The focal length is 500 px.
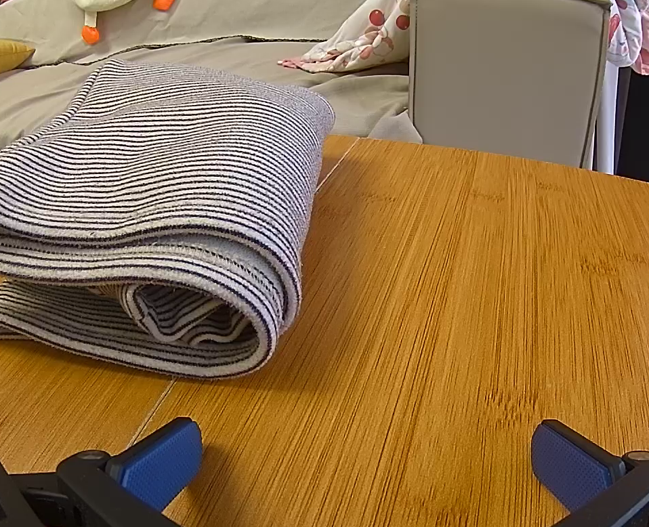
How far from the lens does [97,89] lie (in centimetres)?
26.7

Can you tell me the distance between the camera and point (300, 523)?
12.9 cm

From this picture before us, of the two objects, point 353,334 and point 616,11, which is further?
point 616,11

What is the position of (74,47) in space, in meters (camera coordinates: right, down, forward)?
(-0.822, -0.714, 1.401)

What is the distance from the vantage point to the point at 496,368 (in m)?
0.174

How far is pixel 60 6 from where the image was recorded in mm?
1372

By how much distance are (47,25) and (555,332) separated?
1.833 meters

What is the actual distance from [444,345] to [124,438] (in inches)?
4.79

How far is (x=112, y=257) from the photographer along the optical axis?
157 mm

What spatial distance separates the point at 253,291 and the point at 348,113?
55.5cm

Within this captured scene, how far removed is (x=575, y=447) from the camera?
0.098 meters

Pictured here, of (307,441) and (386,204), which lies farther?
(386,204)

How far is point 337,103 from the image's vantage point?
0.686 m

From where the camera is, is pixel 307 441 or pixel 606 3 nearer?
pixel 307 441

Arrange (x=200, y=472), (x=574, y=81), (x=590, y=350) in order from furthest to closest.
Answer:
(x=574, y=81) > (x=590, y=350) > (x=200, y=472)

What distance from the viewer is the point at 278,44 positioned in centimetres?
107.2

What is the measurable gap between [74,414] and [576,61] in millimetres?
591

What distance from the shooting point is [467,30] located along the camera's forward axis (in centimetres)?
53.6

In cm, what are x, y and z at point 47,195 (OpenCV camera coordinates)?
(-11.0, -2.9, 17.8)

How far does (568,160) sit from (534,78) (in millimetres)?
115

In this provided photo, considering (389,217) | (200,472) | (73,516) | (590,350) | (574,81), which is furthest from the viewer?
(574,81)

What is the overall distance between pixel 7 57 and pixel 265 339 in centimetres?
175.7

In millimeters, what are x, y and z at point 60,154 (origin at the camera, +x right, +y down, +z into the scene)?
(-117, -50, 199)
